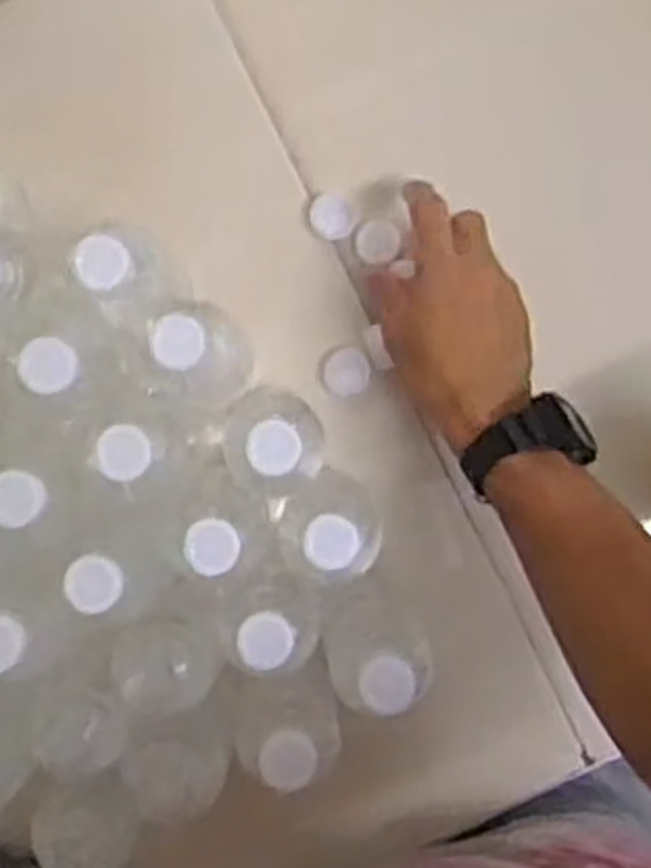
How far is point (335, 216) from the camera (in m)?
0.74
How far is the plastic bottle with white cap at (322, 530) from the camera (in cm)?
64.4
